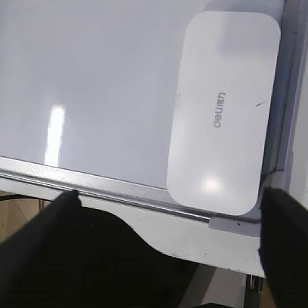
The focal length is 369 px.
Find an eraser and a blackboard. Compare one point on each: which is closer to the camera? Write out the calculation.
Eraser: pixel (226, 112), depth ≈ 23.5 cm
Blackboard: pixel (41, 81), depth ≈ 30.9 cm
Compare the depths: 23.5 < 30.9
Answer: eraser
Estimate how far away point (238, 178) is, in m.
0.236
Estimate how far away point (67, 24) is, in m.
0.303
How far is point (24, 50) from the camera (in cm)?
31.3
